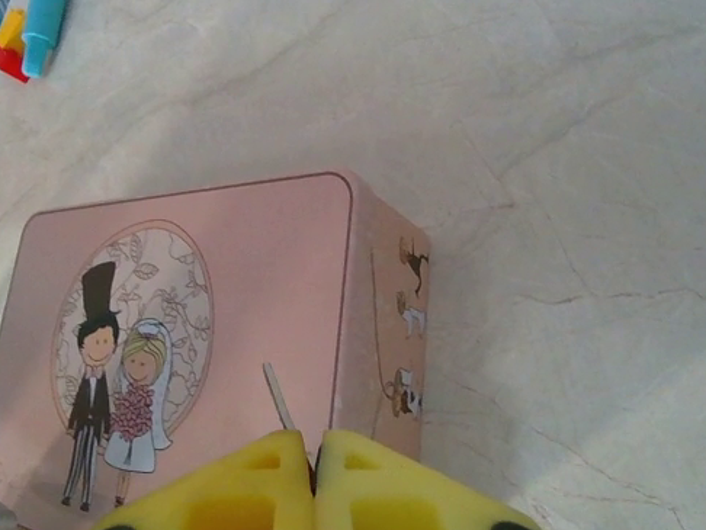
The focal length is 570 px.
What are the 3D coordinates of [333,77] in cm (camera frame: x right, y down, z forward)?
(-1.3, -12.1, 36.5)

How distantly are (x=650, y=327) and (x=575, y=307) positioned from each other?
0.097 feet

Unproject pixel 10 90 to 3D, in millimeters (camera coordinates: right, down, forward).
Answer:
(-368, -188, 576)

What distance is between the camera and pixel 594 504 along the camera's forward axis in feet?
0.80

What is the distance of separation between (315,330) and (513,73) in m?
0.18

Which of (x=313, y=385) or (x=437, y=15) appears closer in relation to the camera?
(x=313, y=385)

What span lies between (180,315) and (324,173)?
9.4 cm

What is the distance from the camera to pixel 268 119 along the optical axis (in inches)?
15.10

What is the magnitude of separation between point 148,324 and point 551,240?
0.20 metres

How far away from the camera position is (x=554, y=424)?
0.844 ft

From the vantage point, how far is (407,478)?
76 millimetres

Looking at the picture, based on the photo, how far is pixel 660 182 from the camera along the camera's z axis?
0.26 metres

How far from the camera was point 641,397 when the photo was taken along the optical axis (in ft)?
0.80

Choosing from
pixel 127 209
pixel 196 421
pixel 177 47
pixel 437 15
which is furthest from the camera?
pixel 177 47

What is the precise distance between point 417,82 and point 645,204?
0.463ft

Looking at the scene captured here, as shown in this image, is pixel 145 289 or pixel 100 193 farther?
pixel 100 193

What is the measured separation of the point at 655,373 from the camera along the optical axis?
0.24 m

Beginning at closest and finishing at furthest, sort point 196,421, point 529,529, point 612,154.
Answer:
point 529,529 < point 196,421 < point 612,154

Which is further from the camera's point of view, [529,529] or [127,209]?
[127,209]

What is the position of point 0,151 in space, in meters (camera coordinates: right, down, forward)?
(-0.364, -0.117, 0.554)

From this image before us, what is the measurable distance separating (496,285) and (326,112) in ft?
0.52

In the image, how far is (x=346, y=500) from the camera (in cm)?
7.1

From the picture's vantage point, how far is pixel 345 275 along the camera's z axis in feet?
0.74
